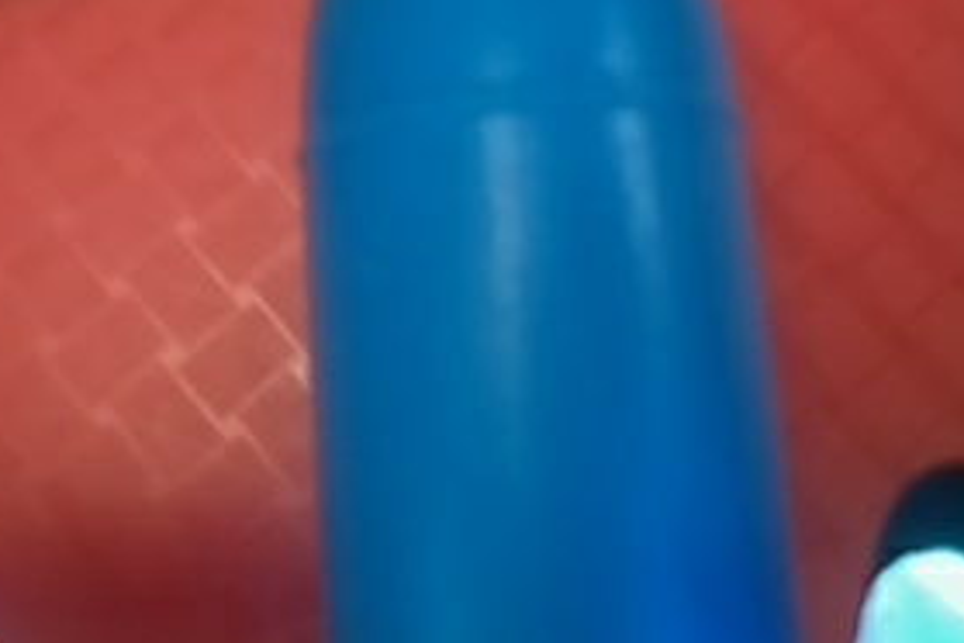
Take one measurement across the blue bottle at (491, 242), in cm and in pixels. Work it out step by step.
True size: about 3.4 cm
Opposite edges: (313, 254), (747, 225)
Size in the image = sqrt((747 - 313)^2 + (254 - 225)^2) = 435 px
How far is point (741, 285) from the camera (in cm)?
8.7
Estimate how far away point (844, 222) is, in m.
0.110
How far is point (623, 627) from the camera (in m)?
0.077
